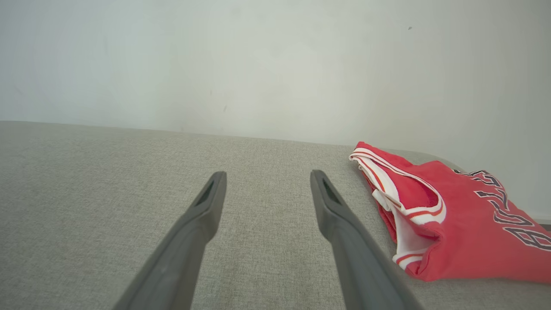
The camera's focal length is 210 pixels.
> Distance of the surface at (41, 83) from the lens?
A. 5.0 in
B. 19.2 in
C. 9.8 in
B
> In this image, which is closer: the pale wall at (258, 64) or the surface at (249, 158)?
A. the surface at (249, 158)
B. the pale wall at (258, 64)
A
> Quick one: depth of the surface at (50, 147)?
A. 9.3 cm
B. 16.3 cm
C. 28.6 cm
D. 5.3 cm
C
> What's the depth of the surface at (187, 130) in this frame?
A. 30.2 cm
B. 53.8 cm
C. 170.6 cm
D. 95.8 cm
B
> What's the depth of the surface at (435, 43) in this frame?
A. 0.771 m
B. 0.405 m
B
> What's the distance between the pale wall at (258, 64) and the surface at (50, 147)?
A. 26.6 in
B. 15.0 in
B
